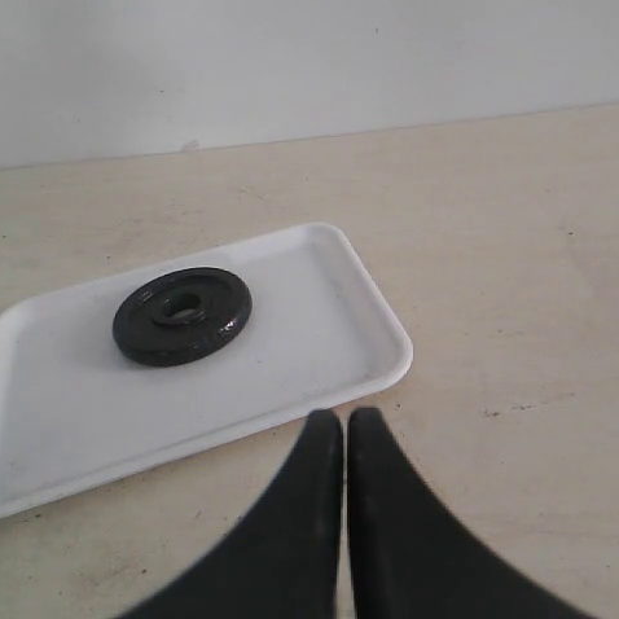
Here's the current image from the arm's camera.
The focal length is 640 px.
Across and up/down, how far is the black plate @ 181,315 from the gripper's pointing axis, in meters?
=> 0.112 m left; 0.105 m down.
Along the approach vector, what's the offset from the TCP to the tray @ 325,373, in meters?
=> Approximately 0.238 m.
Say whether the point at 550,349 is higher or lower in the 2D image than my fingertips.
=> Higher.
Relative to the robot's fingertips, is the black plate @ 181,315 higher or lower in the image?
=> Higher.
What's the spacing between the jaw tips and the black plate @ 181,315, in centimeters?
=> 34.3 cm.
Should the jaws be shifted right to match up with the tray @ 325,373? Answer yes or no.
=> No
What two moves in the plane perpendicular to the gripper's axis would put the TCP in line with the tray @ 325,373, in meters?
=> 0.010 m left; 0.114 m down.
